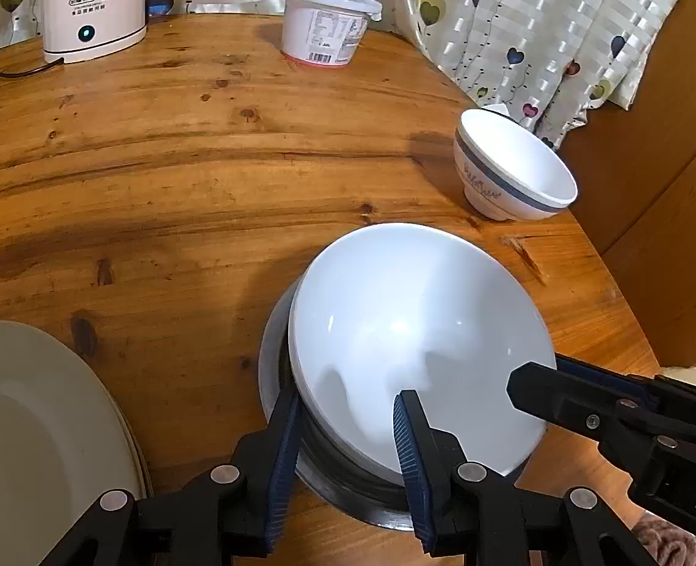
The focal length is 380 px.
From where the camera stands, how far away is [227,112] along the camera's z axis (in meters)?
0.29

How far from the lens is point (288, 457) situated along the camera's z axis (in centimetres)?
9.0

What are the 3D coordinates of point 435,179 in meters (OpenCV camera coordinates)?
(0.074, -0.089, 0.308)

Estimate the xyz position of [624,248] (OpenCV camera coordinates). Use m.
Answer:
(0.743, -0.106, 0.806)

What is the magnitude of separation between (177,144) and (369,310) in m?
0.20

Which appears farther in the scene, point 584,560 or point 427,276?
point 427,276

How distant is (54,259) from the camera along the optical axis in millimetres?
169

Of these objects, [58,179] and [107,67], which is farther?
[107,67]

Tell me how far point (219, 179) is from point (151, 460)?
7.14 inches

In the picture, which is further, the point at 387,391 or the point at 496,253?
the point at 496,253

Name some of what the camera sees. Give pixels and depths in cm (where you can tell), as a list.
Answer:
- round wooden table (165, 172): 22.9 cm
- steel bowl (378, 508): 11.1 cm
- large white bowl (409, 337): 17.7 cm
- white lidded tub (326, 29): 34.6 cm
- blue band (508, 186)

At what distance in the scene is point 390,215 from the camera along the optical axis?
10.39 inches

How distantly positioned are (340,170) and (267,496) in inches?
9.66

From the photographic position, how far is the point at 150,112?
0.869ft

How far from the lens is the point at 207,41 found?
376 millimetres

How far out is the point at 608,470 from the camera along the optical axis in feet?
0.63

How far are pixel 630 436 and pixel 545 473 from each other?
126mm

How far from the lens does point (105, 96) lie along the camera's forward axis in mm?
266
